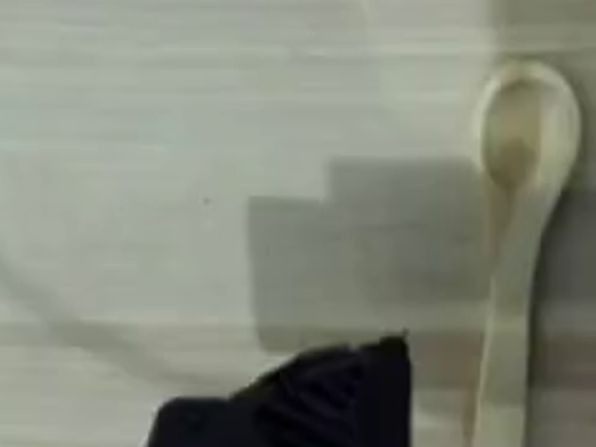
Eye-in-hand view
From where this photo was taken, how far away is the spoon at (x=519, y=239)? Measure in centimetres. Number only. 21.8
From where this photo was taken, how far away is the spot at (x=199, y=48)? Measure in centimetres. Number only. 21.7
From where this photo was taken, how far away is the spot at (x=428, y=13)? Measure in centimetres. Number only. 20.5
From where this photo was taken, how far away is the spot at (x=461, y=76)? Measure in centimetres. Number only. 20.9
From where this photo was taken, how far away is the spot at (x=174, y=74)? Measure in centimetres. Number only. 22.0
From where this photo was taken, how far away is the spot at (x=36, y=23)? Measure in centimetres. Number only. 22.1
